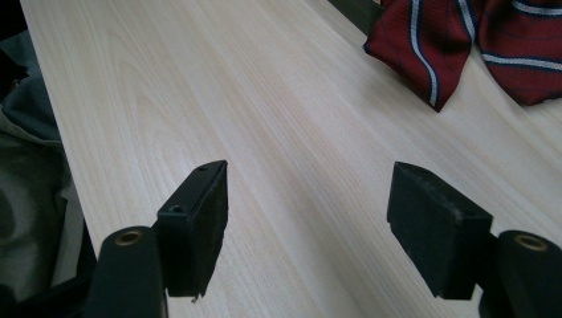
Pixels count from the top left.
Seen from the camera, pixel (171,123) lies at a depth of 206 millimetres.
The depth of pixel (224,32) is 224 millimetres.
From the lens, pixel (85,121) is about 222 millimetres away.
